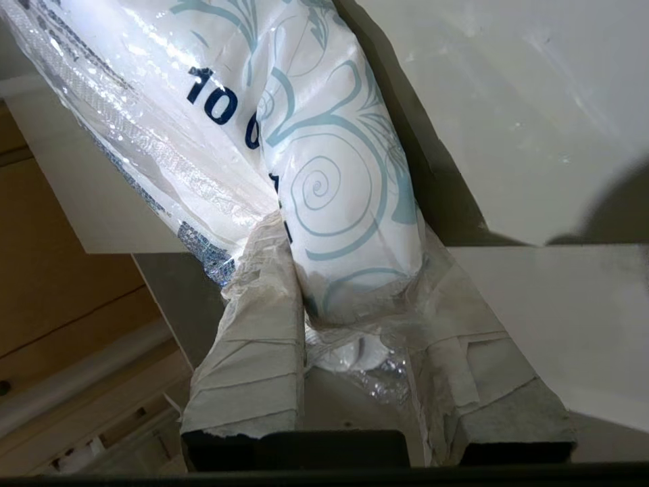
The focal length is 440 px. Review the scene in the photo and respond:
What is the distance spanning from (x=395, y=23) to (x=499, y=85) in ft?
0.212

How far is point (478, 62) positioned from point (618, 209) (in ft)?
0.328

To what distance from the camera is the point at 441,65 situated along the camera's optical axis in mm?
230

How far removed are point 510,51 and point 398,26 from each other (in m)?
0.061

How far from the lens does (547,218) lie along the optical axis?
0.808 ft

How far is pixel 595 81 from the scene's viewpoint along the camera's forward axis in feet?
0.620

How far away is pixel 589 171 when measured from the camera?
21.5cm

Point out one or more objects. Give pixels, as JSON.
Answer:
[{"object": "dark blue label", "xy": [220, 107]}]

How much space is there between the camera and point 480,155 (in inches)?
9.82

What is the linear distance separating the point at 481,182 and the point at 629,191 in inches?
2.92

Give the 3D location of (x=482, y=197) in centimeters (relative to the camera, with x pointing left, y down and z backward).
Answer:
(-9.5, -2.8, -26.6)

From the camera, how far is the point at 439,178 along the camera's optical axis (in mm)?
277

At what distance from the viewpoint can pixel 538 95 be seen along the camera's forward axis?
20.9 cm

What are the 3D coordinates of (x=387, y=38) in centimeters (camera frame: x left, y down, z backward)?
(-3.5, -11.3, -24.1)

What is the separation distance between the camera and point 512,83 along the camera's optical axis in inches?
8.39
